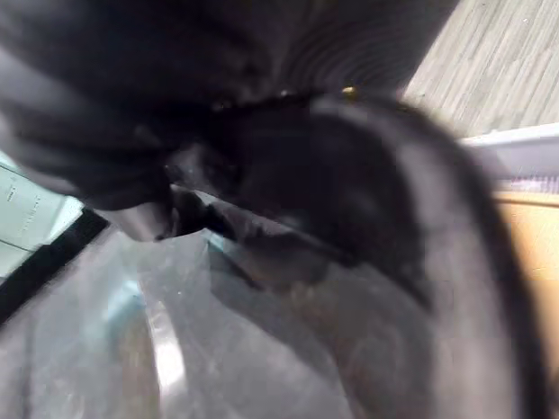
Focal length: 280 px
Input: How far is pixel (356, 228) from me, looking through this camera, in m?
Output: 0.081
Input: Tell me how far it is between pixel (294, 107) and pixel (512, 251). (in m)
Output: 0.073
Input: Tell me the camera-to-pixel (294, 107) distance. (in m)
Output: 0.073
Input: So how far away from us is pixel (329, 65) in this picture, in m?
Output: 0.075
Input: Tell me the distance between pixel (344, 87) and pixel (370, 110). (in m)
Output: 0.011
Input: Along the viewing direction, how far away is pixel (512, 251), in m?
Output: 0.083
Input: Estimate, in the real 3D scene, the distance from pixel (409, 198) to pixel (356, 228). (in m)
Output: 0.015
